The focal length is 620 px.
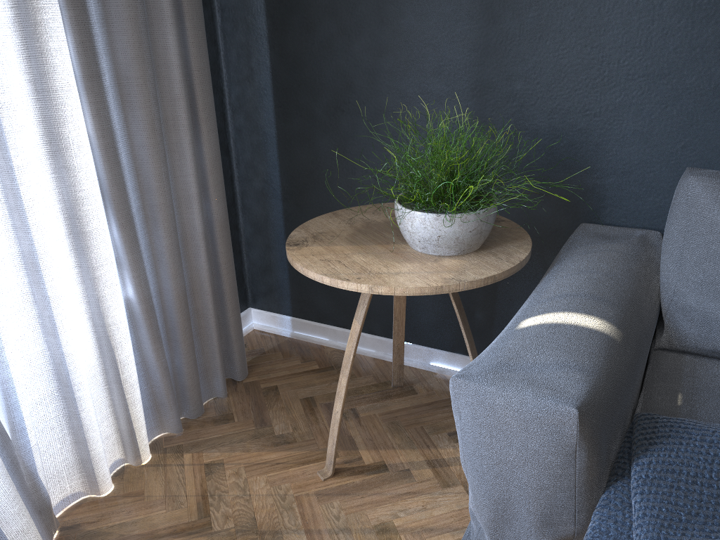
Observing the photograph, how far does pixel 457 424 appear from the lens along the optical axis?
3.47 feet

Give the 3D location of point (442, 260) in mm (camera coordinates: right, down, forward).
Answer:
(183, -43, 1384)

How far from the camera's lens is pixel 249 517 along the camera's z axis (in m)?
1.52

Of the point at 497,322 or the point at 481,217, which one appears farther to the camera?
the point at 497,322

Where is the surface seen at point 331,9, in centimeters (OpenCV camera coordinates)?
(-8, -78, 180)

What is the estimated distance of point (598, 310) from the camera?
118cm

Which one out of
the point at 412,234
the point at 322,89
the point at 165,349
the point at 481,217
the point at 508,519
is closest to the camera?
the point at 508,519

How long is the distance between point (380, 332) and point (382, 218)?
595 mm

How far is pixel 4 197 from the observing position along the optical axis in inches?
50.3

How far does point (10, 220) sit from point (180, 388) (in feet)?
2.42

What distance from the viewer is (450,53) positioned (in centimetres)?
169

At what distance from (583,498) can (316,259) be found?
0.74 metres

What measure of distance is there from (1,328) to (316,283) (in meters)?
1.10

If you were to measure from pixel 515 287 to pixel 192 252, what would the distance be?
95 cm

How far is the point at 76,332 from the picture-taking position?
4.90 ft

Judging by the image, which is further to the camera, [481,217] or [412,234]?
[412,234]

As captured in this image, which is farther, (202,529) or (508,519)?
(202,529)

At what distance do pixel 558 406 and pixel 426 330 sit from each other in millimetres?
1145

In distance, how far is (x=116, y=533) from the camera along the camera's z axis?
1486 mm

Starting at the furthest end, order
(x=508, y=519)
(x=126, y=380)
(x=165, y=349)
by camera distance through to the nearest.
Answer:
(x=165, y=349), (x=126, y=380), (x=508, y=519)

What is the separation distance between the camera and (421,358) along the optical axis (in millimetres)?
2106

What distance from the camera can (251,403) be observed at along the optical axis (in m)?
1.95

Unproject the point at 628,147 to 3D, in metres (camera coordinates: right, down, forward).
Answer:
(0.68, -0.33, 1.57)
